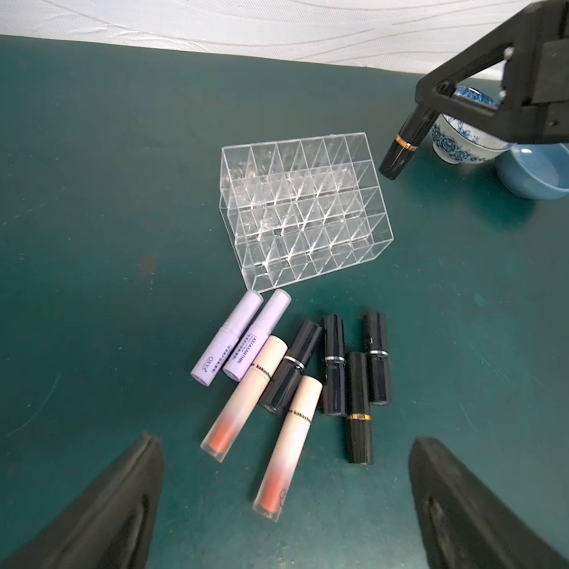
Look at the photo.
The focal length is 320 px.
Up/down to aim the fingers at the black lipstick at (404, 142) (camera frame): up
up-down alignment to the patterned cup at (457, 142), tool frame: up 4.7cm
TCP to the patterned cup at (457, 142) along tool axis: 35.6cm
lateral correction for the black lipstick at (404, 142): right 9.1cm
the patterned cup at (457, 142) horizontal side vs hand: right
